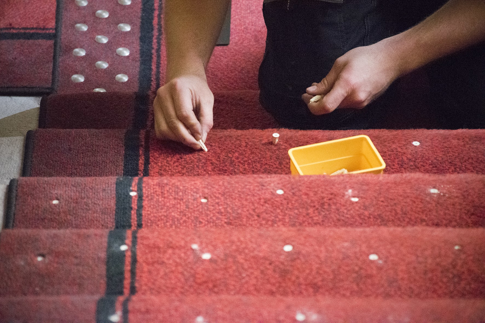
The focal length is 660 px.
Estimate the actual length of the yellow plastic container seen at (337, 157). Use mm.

145 mm

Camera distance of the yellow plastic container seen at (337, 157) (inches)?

42.7 in

